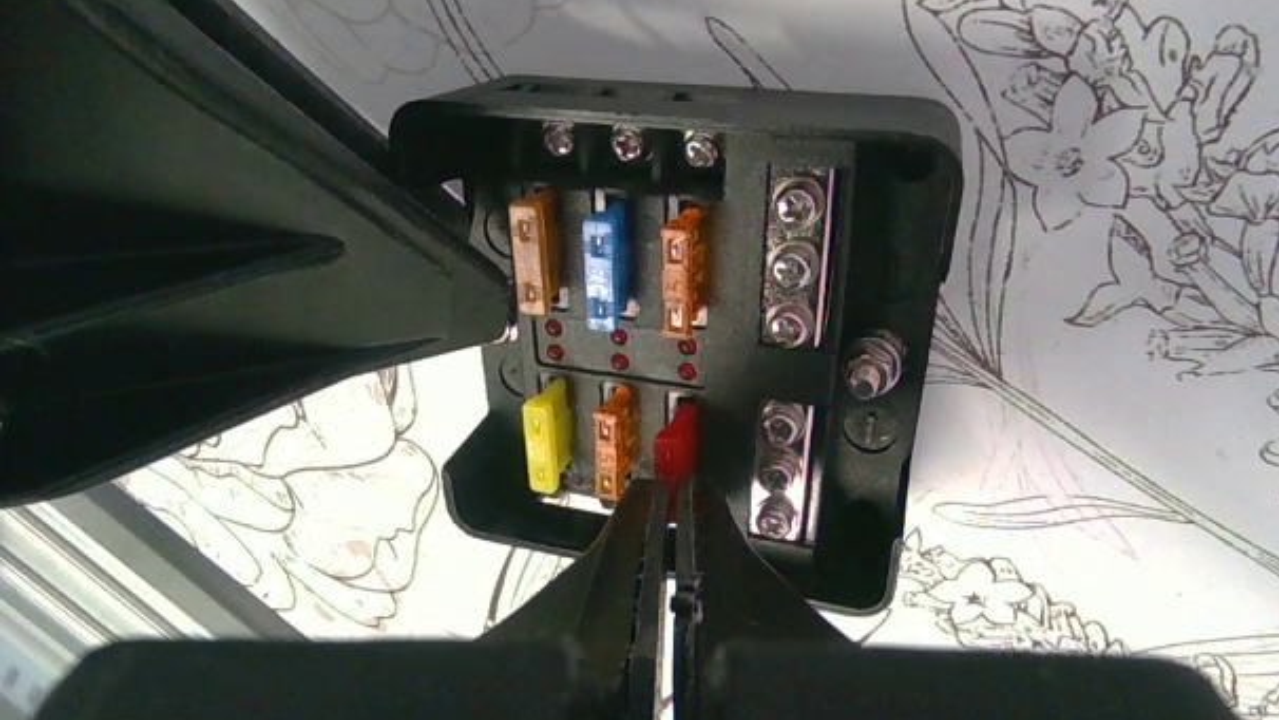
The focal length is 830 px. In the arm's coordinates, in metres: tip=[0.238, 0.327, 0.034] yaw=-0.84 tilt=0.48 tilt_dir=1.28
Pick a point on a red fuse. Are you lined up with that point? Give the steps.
Red fuse: pixel (676, 444)
Going straight down, the gripper lands at: (697, 407)
Error right in the image ≈ 0.004 m
Error up in the image ≈ 0.011 m (as if seen from straight overhead; perspective puts the point's pixel below the landing spot)
Image right, in the arm's axes = (cos(yaw), sin(yaw)) = (cos(-0.84), sin(-0.84)) = (0.667, -0.745)
Image up, in the arm's axes = (-sin(yaw), cos(yaw)) = (0.745, 0.667)
Move = error right × image right + error up × image up = 0.004 × (0.667, -0.745) + 0.011 × (0.745, 0.667) = (0.011, 0.004) m
New position = tip + move = (0.238, 0.327) + (0.011, 0.004) = (0.249, 0.331) m
Distance to move = √(0.011² + 0.004²) = 0.012 m
Lined up (within 0.02 m)? 0.012 < 0.02, so yes
